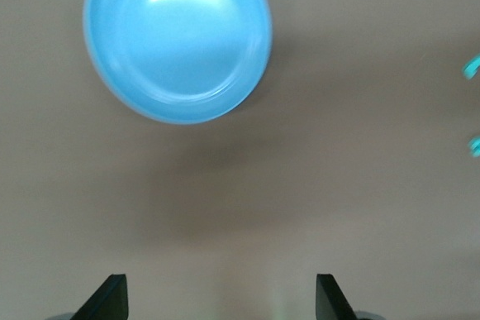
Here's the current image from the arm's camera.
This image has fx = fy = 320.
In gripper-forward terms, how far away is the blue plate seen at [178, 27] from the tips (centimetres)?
Approx. 21.4 cm
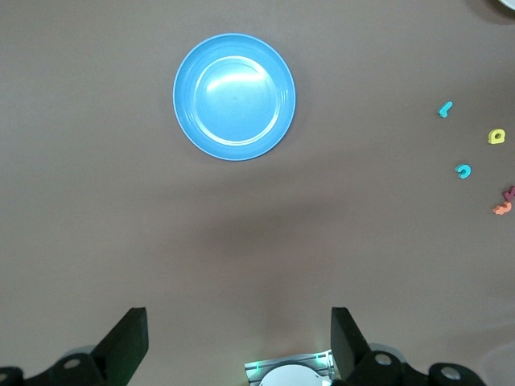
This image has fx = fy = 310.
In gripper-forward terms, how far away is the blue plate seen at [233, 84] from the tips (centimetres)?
Approx. 37.1 cm
